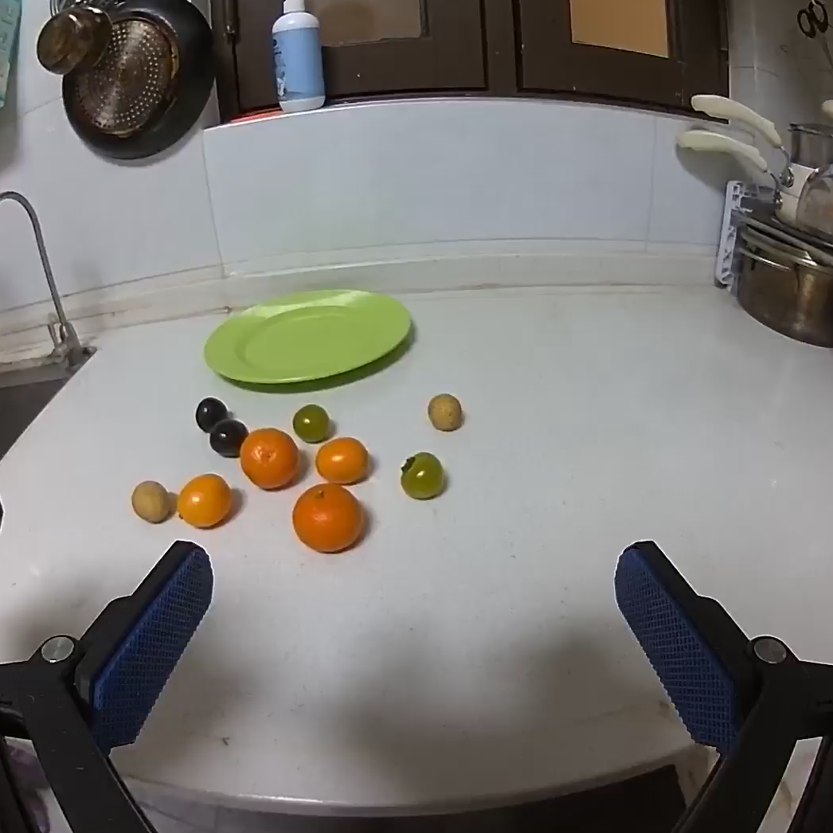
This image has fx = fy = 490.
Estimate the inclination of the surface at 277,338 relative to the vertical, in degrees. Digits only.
87
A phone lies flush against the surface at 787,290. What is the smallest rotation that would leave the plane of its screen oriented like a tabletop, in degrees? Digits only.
86
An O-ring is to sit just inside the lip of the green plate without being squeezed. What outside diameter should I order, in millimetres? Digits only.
189
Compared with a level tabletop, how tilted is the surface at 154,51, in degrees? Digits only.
88
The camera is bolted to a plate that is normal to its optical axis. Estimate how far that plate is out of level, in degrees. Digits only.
56
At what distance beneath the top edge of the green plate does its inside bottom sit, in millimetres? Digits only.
15
